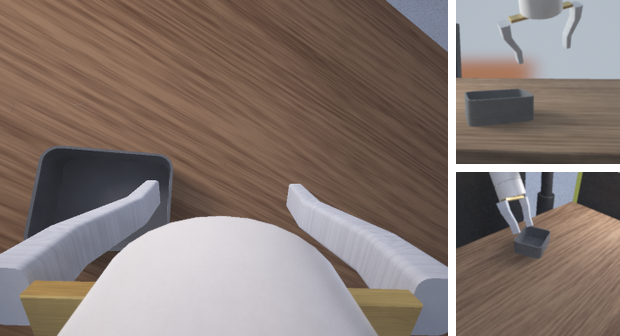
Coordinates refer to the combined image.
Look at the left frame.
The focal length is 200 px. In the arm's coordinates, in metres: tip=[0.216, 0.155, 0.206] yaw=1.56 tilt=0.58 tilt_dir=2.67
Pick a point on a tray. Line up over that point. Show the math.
Tray: at (94, 185)
Spot straight below the gripper: (197, 200)
Gap right in the image: about -0.116 m
Gap up in the image: about 0.012 m
Image right, in the arm's axes = (cos(yaw), sin(yaw)) = (cos(1.56), sin(1.56)) = (0.011, 1.000)
Image up, in the arm's axes = (-sin(yaw), cos(yaw)) = (-1.000, 0.011)
Move = gap right * image right + gap up * image up = -0.116 * (0.011, 1.000) + 0.012 * (-1.000, 0.011) = (-0.013, -0.116) m
Goal = tip + move = (0.216, 0.155) + (-0.013, -0.116) = (0.203, 0.039) m
Length of the move = sqrt((-0.013)^2 + (-0.116)^2) = 0.117 m
Lined up before the move (within 0.02 m)? 0.117 >= 0.02, so no
